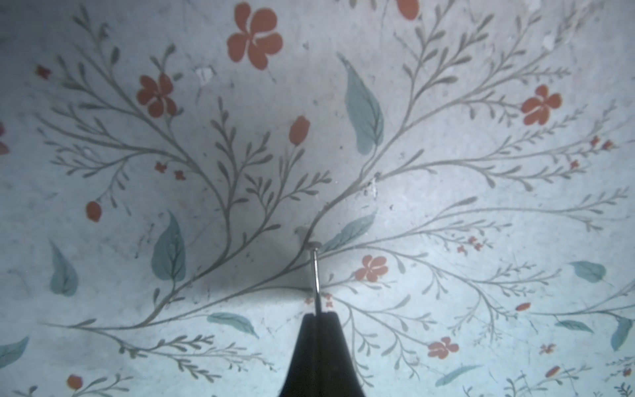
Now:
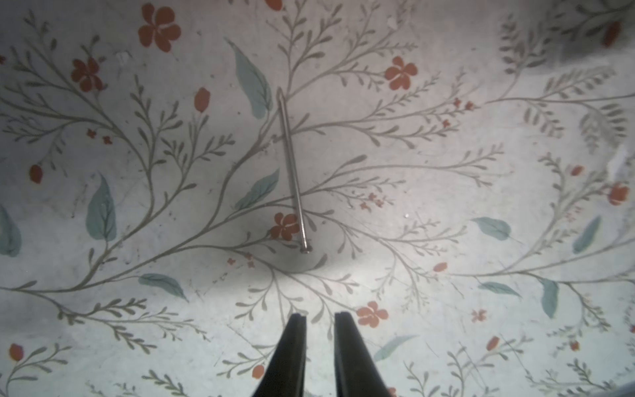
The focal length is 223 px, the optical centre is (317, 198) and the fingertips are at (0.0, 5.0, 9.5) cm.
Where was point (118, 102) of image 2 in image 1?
[195, 131]
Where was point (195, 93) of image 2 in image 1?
[292, 123]
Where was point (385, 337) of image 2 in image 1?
[450, 367]
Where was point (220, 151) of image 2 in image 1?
[312, 189]
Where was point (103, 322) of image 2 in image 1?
[166, 356]
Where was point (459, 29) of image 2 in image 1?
[626, 53]
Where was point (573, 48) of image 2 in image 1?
out of view
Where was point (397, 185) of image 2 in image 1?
[501, 228]
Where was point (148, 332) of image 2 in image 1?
[214, 364]
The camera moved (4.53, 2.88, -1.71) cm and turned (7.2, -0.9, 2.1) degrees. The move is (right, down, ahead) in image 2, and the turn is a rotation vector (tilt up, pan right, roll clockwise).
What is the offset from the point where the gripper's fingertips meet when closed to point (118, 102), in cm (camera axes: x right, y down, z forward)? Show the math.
In image 1: (195, 131)
Lens distortion: small
With the camera's turn undone = (195, 131) rotated by (-7.2, 0.9, -2.1) degrees = (201, 165)
Shift in x = 201 - 118 = 83 px
Pixels from centre = 201 - 317 = -116 px
Depth = (focal length · move right - pixels from centre · move ahead) / shift = (223 · 4.53 - (-116) · (-1.71)) / 83 = (1010.19 - 198.36) / 83 = 811.83 / 83 = 9.8 cm
Right of the camera ≈ -8.8 cm
Down from the camera ≈ -4.0 cm
Offset = (right, down, depth) - fingertips = (-8.8, -4.0, 9.8) - (0.0, 5.0, 9.5) = (-8.8, -9.0, 0.3) cm
Between the fingers? no
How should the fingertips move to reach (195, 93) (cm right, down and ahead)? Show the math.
In image 1: (292, 123)
Lens distortion: small
With the camera's turn undone = (292, 123) rotated by (-7.2, 0.9, -2.1) degrees = (294, 154)
Shift in x = 294 - 195 = 99 px
Pixels from centre = 294 - 317 = -23 px
Depth = (focal length · move right - pixels from centre · move ahead) / shift = (223 · 4.53 - (-23) · (-1.71)) / 99 = (1010.19 - 39.33) / 99 = 970.86 / 99 = 9.8 cm
Right of the camera ≈ -5.4 cm
Down from the camera ≈ -4.3 cm
Offset = (right, down, depth) - fingertips = (-5.4, -4.3, 9.8) - (0.0, 5.0, 9.5) = (-5.4, -9.3, 0.3) cm
Between the fingers? no
